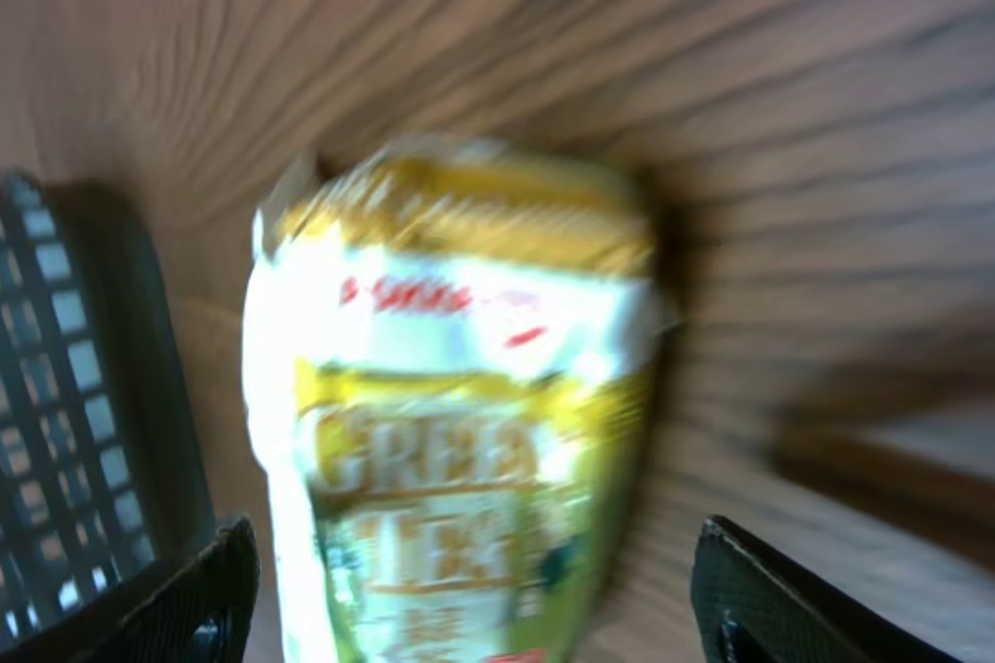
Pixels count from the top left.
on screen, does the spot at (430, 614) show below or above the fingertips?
below
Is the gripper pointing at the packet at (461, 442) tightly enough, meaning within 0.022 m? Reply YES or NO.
YES
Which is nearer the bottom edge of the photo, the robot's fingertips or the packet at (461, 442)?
the robot's fingertips
